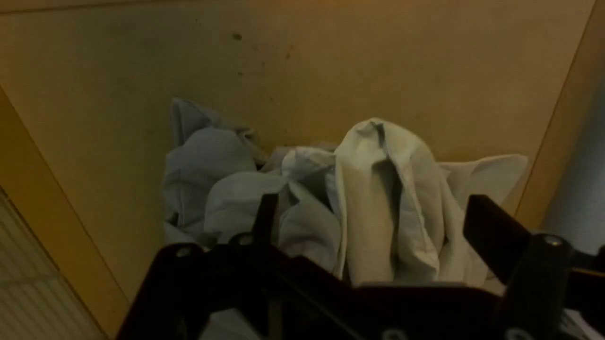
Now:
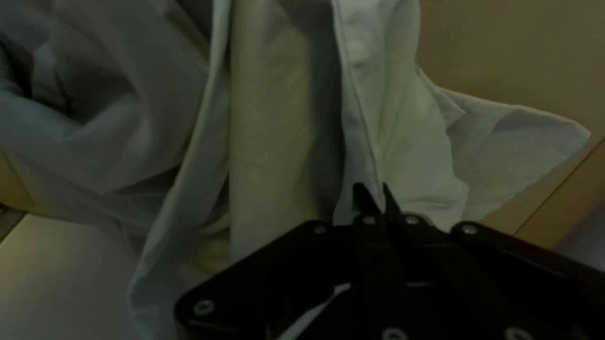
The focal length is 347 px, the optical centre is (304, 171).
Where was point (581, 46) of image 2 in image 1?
[502, 117]
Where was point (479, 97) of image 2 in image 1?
[455, 159]
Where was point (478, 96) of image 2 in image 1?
[454, 159]
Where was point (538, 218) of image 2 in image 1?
[520, 216]
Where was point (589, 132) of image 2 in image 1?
[526, 157]
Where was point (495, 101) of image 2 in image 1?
[465, 158]
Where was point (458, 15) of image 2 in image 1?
[428, 124]
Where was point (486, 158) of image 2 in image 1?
[472, 192]
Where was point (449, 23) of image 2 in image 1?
[424, 129]
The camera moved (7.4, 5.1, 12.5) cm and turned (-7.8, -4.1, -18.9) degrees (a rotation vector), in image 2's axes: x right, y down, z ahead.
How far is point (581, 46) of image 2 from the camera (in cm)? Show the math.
Match in image 1: (502, 117)
Lens distortion: small
With the camera's turn undone = (502, 117) rotated by (7.8, 4.1, 18.9) degrees = (555, 141)
Shift in y = 141 - 46 = 95 px
Pixels from centre = 141 - 171 = -30 px
Depth = (focal length * move down - pixels from centre * move ahead) / shift = (347 * 5.1 - (-30) * 12.5) / 95 = (1769.7 - (-375)) / 95 = 2144.7 / 95 = 22.6 cm
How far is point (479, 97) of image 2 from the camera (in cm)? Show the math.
Match in image 1: (455, 159)
Lens distortion: small
With the camera's turn undone = (455, 159) rotated by (7.8, 4.1, 18.9) degrees = (489, 167)
Shift in y = 167 - 97 = 70 px
Pixels from centre = 167 - 171 = -4 px
Depth = (focal length * move down - pixels from centre * move ahead) / shift = (347 * 5.1 - (-4) * 12.5) / 70 = (1769.7 - (-50)) / 70 = 1819.7 / 70 = 26.0 cm
